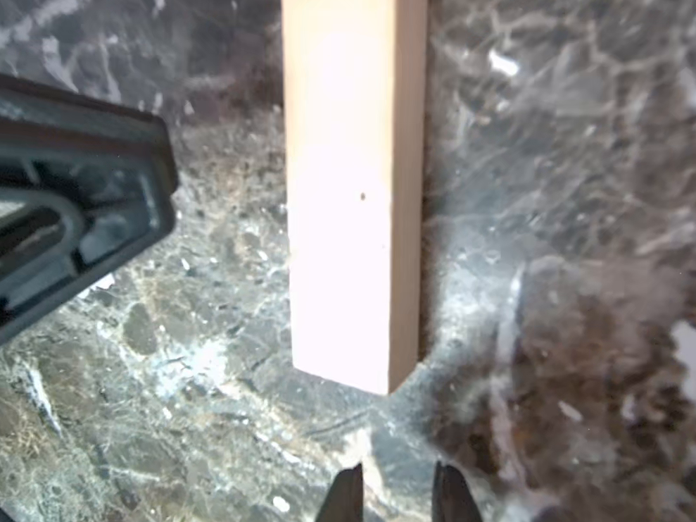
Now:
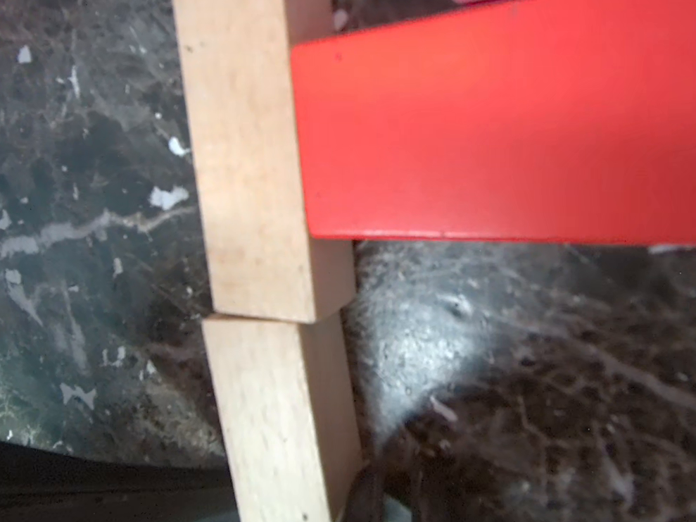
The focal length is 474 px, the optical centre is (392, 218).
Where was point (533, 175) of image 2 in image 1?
out of view
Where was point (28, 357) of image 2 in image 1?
hidden
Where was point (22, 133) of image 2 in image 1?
out of view
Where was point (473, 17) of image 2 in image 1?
out of view
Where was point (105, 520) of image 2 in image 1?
moved
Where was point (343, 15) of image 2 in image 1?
out of view
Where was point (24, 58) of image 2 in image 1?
out of view
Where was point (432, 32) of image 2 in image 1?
out of view
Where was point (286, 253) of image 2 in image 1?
out of view
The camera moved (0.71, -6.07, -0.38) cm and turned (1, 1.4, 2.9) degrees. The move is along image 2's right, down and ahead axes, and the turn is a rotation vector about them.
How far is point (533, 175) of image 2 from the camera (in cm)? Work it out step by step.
Match in image 1: out of view, so can't triangulate
Estimated depth: about 6.2 cm
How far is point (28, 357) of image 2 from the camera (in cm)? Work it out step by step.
Match in image 1: hidden, so can't triangulate
Estimated depth: about 15.8 cm
